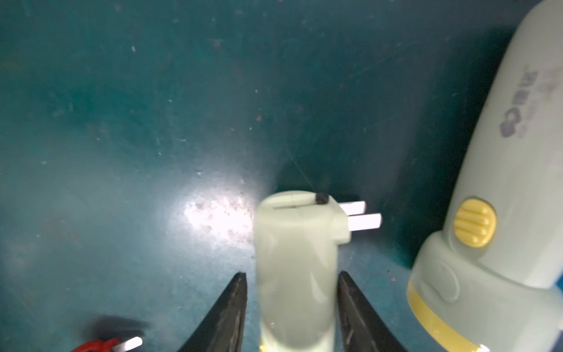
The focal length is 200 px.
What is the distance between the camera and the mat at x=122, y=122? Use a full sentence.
From where the picture was taken, the mat at x=122, y=122 is about 9.7 centimeters away.
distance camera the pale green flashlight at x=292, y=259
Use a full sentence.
Relative to the camera, the pale green flashlight at x=292, y=259 sits at a depth of 8.0 centimeters.
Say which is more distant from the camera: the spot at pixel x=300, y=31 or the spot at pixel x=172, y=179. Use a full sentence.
Between the spot at pixel x=300, y=31 and the spot at pixel x=172, y=179, the one lying at greater depth is the spot at pixel x=172, y=179.
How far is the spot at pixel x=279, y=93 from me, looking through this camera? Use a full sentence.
The z-distance from the camera to the spot at pixel x=279, y=93 is 9.0 centimeters.
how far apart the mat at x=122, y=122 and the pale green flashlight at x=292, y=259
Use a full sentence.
As the crow flies, the mat at x=122, y=122 to the pale green flashlight at x=292, y=259 is 10.2 centimeters.
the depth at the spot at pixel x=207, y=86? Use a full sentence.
The z-distance from the camera to the spot at pixel x=207, y=86 is 9.1 centimeters.
